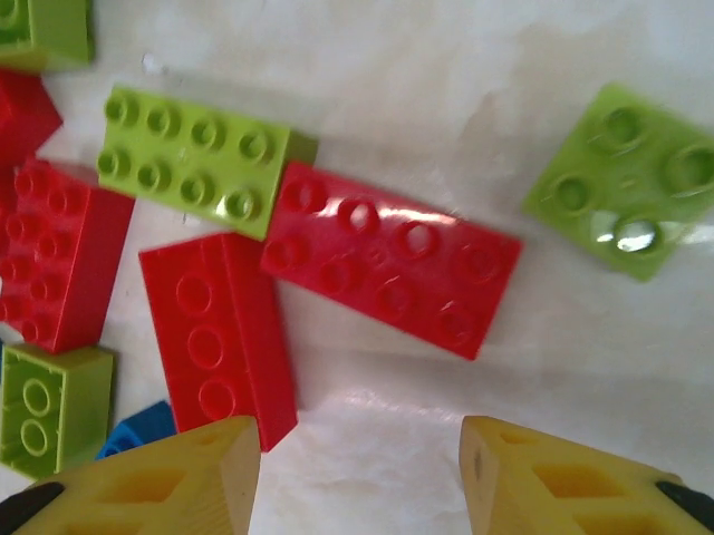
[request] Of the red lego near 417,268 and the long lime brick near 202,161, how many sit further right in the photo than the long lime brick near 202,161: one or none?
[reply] one
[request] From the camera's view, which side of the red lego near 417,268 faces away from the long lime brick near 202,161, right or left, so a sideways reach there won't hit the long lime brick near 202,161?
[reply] right
